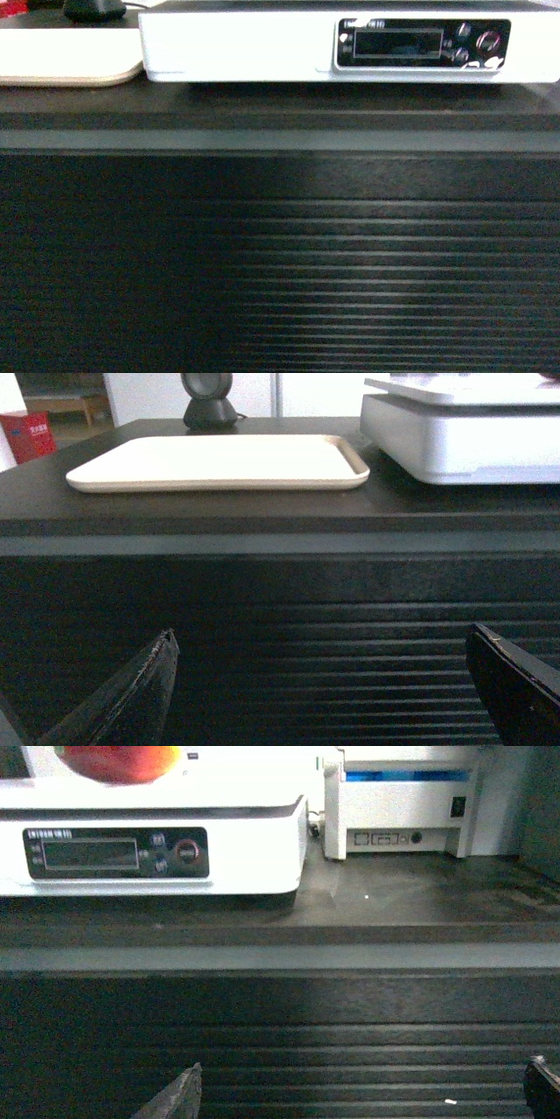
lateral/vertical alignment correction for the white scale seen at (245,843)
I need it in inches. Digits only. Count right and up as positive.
[-2.7, 0.7]

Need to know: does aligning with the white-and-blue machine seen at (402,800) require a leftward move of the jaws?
no

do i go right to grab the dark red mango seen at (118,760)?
no

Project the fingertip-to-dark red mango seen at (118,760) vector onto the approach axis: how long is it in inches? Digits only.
12.2

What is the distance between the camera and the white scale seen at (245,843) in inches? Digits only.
11.2

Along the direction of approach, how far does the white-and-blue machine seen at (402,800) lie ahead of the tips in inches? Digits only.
16.0

